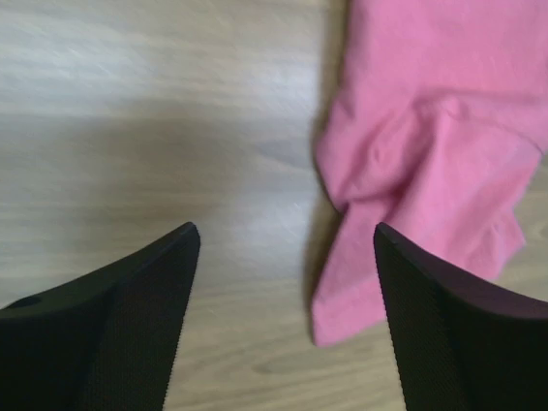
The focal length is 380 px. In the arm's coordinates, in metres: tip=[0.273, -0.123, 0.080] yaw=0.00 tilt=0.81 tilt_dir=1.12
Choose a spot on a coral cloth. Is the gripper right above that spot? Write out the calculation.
Coral cloth: at (476, 56)
Spot straight below the gripper: (238, 198)
Error right in the image ~ 0.154 m
Error up in the image ~ 0.082 m
Image right, in the arm's axes = (cos(yaw), sin(yaw)) = (cos(0.00), sin(0.00)) = (1.000, 0.000)
Image up, in the arm's axes = (-sin(yaw), cos(yaw)) = (0.000, 1.000)
Move = error right * image right + error up * image up = 0.154 * (1.000, 0.000) + 0.082 * (0.000, 1.000) = (0.154, 0.082) m
Target = tip + move = (0.273, -0.123) + (0.154, 0.082) = (0.427, -0.041) m
Distance to move = sqrt(0.154**2 + 0.082**2) = 0.174 m
Lined up (within 0.02 m)? 0.174 >= 0.02, so no
